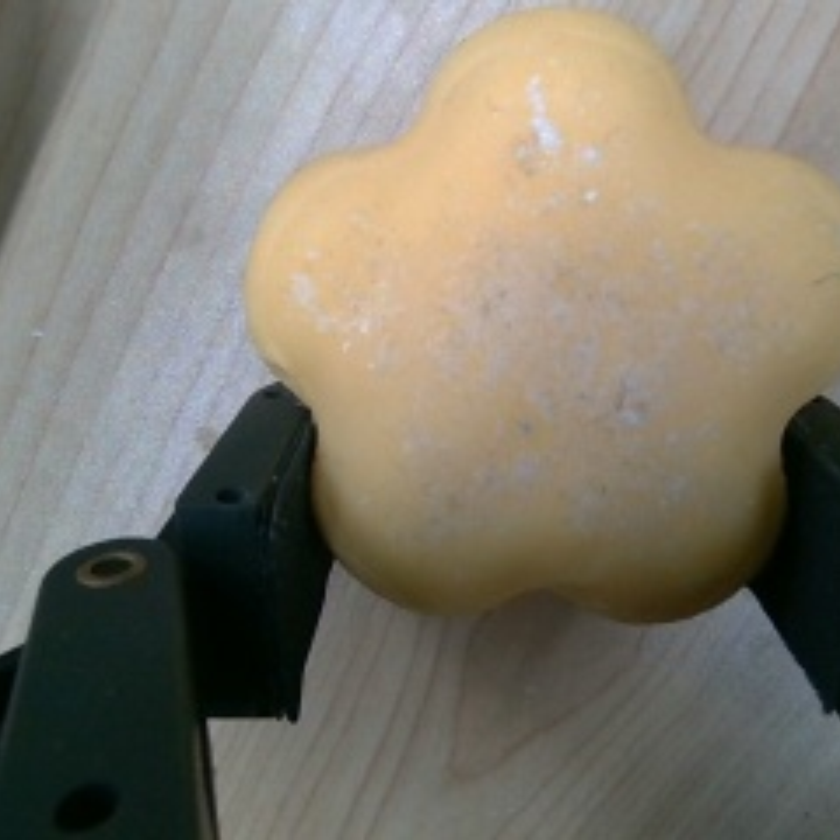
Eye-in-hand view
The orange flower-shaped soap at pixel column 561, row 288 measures 6 cm across.
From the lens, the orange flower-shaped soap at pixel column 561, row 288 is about 6 cm away.
